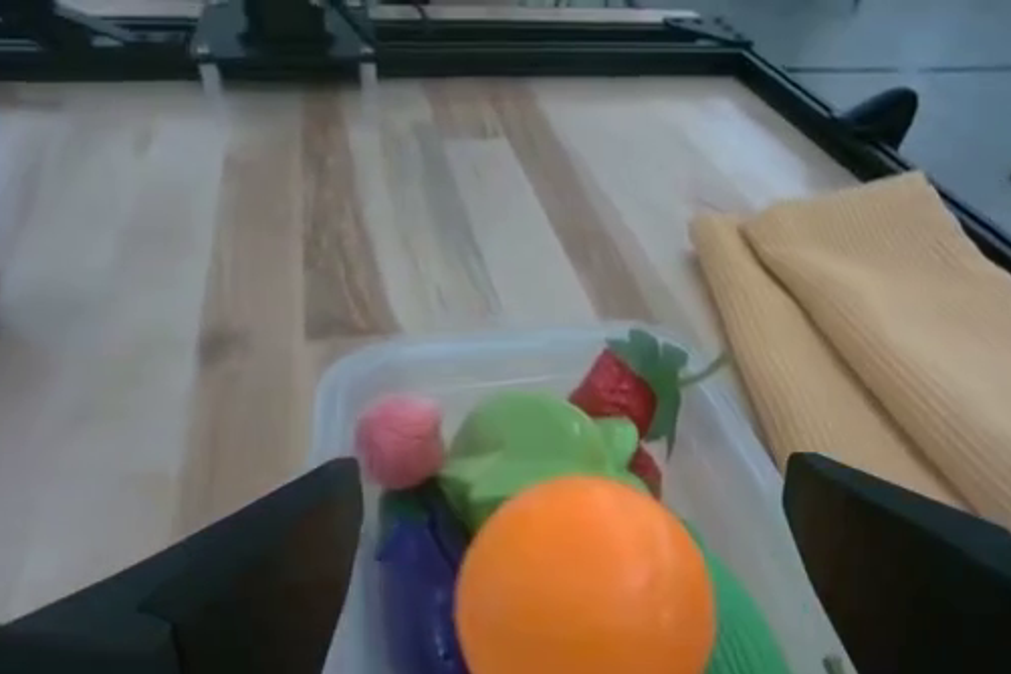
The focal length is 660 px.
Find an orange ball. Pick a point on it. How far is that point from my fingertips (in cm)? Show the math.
Where the fingertips would meet: at (577, 479), depth ≈ 10.9 cm
Orange ball: at (584, 586), depth ≈ 12.3 cm
Forward = object depth − fingertip depth = 12.3 − 10.9 = 1.4 cm
Right of the fingertips ≈ 0.3 cm
Down from the fingertips ≈ 2.3 cm
Total distance = √(forward² + right² + down²) = √(1.4² + 0.3² + 2.3²) = 2.7 cm
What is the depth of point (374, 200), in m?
0.37
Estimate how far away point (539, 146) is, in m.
0.43
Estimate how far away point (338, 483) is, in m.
0.10
